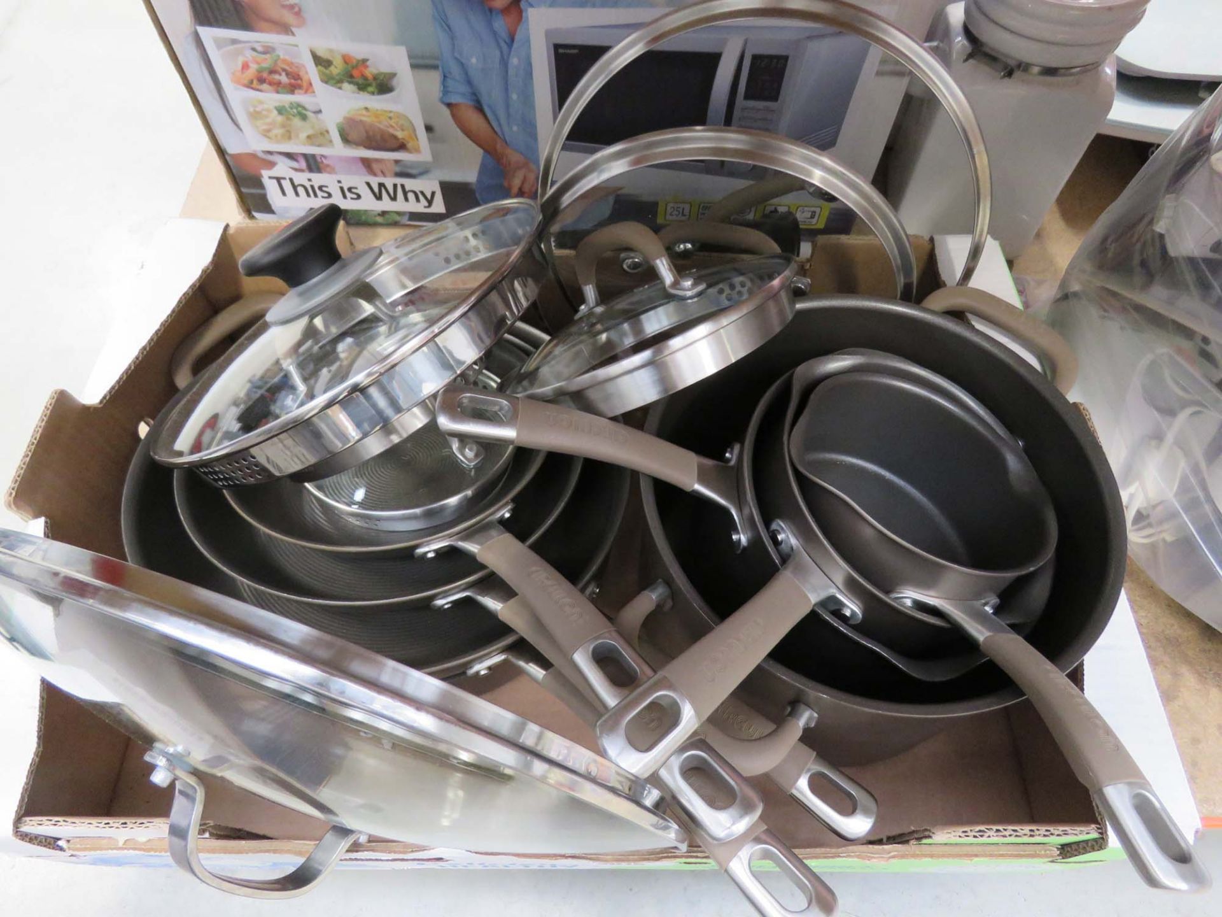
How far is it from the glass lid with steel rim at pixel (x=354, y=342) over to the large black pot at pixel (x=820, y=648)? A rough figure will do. about 11 inches
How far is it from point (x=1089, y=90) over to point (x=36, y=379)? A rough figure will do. about 29 inches
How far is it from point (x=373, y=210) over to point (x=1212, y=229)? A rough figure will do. about 21 inches
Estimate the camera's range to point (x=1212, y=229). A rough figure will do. about 20 inches
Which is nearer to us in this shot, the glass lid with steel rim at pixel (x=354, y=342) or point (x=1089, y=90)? the glass lid with steel rim at pixel (x=354, y=342)
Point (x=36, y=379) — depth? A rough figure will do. about 27 inches
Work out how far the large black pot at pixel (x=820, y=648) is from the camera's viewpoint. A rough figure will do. about 19 inches
